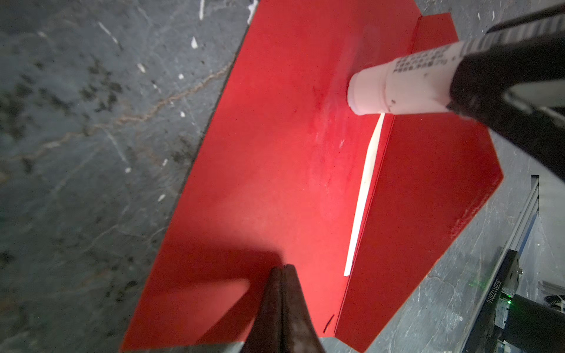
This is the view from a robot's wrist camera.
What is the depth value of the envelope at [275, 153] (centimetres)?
9.2 cm
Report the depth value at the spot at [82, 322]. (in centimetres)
6.2 cm
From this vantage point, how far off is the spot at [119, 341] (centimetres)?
6.7 cm
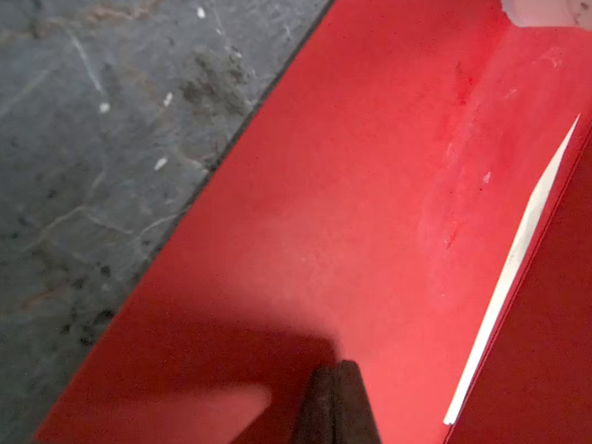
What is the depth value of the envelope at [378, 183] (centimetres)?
9.5 cm
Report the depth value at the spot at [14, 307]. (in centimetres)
7.2 cm
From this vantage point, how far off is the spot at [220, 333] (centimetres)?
8.8 cm
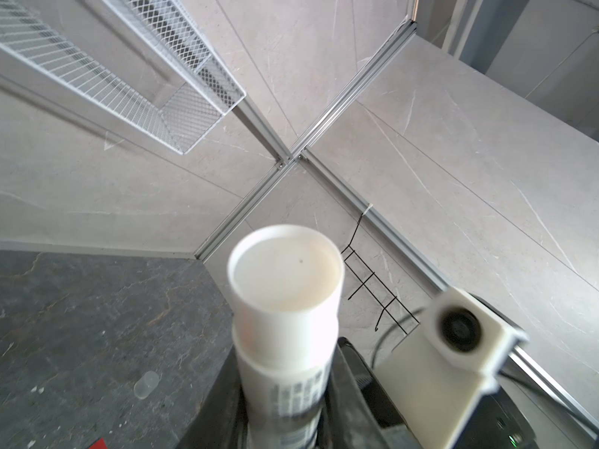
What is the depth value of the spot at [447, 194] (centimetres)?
68.0 cm
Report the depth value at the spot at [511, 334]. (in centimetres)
12.4 cm
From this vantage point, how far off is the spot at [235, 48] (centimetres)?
43.4 cm
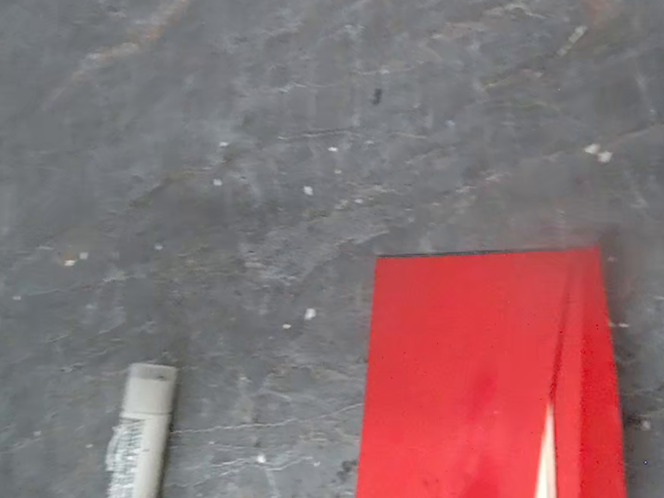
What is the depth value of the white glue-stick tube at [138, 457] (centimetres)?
34.5 cm
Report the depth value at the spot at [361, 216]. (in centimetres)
32.6 cm
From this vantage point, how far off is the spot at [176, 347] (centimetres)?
38.0 cm
